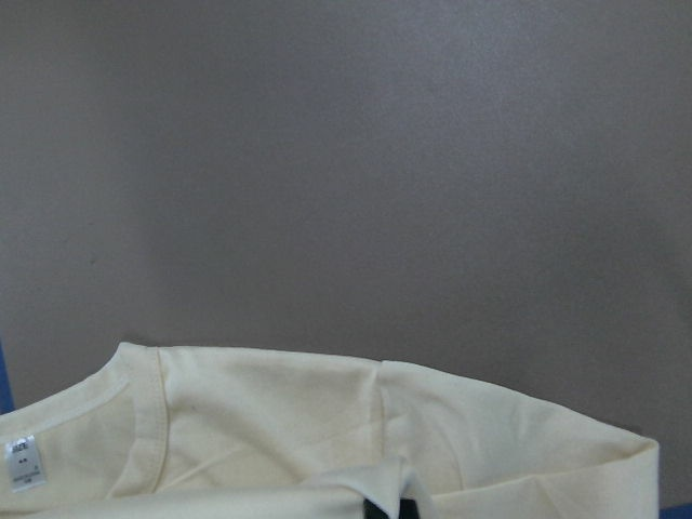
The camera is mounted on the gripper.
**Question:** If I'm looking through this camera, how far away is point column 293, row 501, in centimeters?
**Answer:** That's 18.0 centimeters.

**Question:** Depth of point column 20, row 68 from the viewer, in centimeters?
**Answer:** The camera is 29.4 centimeters from point column 20, row 68.

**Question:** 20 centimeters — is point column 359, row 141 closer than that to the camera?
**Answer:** No

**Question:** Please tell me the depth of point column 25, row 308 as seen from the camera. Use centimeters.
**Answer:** The depth is 27.8 centimeters.

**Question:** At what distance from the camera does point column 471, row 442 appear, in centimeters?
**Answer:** It's roughly 20.5 centimeters from the lens.

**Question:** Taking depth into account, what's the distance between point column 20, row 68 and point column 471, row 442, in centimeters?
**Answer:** About 32.1 centimeters, straight-line.

